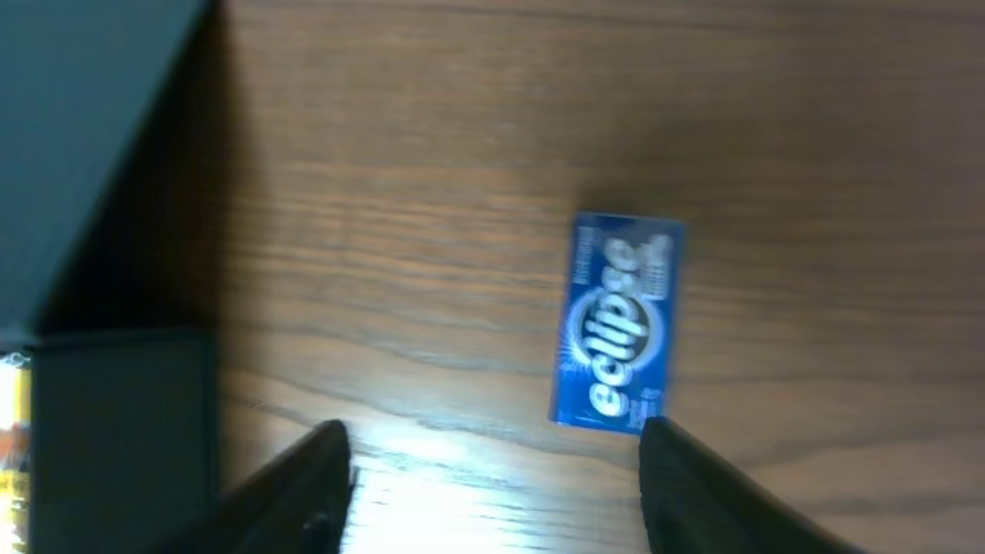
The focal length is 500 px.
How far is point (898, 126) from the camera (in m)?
0.18
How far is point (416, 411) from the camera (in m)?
0.21
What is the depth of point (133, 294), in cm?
23.4
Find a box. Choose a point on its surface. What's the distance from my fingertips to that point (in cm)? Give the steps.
Where the fingertips would meet: at (486, 458), depth ≈ 9.5 cm
Box: at (617, 320), depth ≈ 17.6 cm
Ahead = object depth - fingertip depth = 17.6 - 9.5 = 8.1 cm
Right of the fingertips ≈ 4.6 cm
Down from the fingertips ≈ -1.9 cm
Distance = √(ahead² + right² + down²) = √(8.1² + 4.6² + (-1.9)²) = 9.5 cm
